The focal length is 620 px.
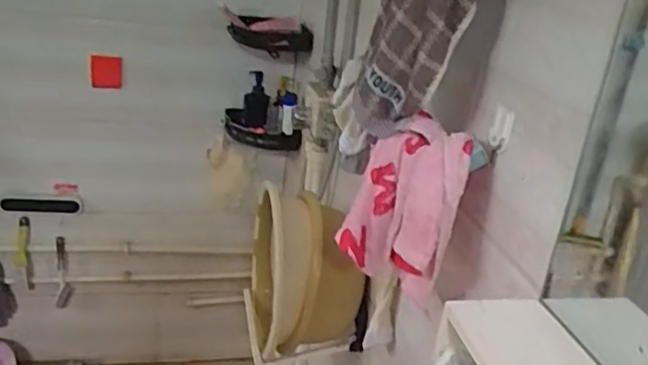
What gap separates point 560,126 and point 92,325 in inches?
74.17

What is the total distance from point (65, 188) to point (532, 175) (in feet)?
5.140

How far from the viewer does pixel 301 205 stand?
1.128m

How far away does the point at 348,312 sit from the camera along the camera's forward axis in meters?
1.098

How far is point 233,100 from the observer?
1.757 meters

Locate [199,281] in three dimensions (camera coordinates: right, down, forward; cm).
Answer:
(-41.3, 33.0, 204.9)

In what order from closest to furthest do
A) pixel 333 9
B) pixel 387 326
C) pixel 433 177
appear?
pixel 433 177 → pixel 387 326 → pixel 333 9

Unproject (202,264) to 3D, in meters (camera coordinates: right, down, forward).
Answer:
(-0.399, 0.271, 2.027)

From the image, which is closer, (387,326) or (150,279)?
(387,326)

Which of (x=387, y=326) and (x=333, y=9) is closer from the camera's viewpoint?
(x=387, y=326)

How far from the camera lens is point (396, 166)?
717 millimetres

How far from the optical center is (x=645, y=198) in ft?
7.083

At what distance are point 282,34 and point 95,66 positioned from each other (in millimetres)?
558

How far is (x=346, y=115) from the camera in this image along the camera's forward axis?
903 millimetres

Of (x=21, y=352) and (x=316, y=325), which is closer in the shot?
(x=316, y=325)

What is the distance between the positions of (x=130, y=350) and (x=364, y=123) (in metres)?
1.616

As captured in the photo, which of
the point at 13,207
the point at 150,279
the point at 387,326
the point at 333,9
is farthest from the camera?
the point at 150,279

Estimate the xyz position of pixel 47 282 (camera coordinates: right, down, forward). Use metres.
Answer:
(-0.860, 0.312, 1.915)

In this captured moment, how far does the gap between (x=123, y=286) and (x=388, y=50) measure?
158.4 cm

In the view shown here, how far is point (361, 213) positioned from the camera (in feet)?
2.456

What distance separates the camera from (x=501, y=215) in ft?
2.145

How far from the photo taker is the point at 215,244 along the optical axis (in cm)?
201.8

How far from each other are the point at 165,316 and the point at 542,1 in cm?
176.4
